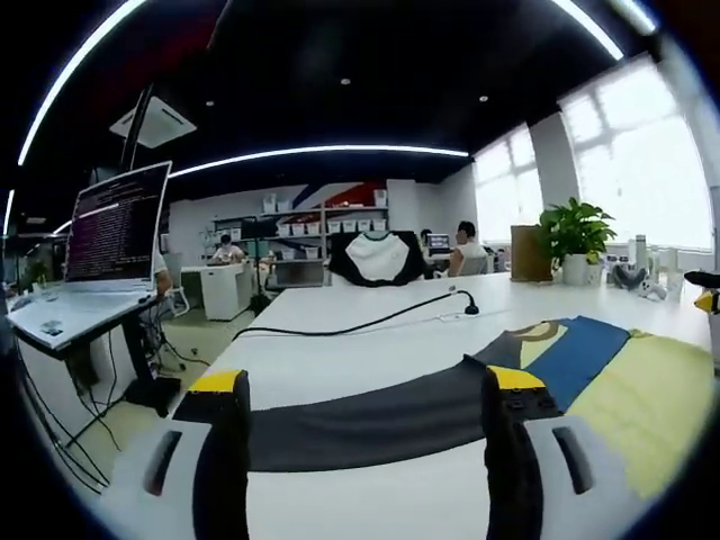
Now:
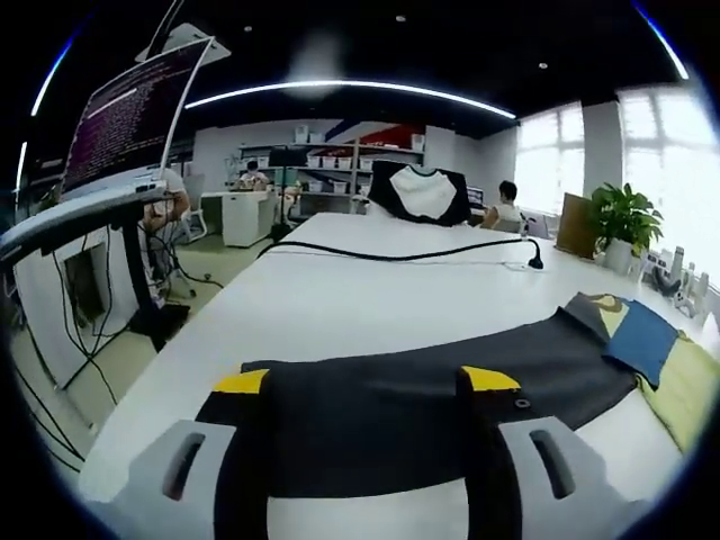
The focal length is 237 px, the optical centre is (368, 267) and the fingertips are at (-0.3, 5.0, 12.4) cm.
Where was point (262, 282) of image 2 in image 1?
[238, 363]
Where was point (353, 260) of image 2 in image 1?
[308, 338]
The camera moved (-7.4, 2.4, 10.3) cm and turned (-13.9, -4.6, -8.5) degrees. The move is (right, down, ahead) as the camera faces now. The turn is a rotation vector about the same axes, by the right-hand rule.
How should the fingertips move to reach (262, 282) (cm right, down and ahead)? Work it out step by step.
Match in image 1: (238, 363)
Lens distortion: too large to triangulate
Depth by eye ≈ 24.9 cm
Right of the camera ≈ -11.9 cm
Down from the camera ≈ 1.8 cm
From the fingertips = (right, down, depth) − fingertips = (-11.9, 1.8, 24.9) − (-0.3, 5.0, 12.4) = (-11.6, -3.2, 12.5) cm
Between the fingers? no
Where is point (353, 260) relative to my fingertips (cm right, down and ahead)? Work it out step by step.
Match in image 1: (308, 338)
Lens distortion: too large to triangulate
Depth by eye ≈ 35.6 cm
Right of the camera ≈ -2.1 cm
Down from the camera ≈ -1.0 cm
From the fingertips = (right, down, depth) − fingertips = (-2.1, -1.0, 35.6) − (-0.3, 5.0, 12.4) = (-1.8, -6.0, 23.2) cm
Between the fingers? no
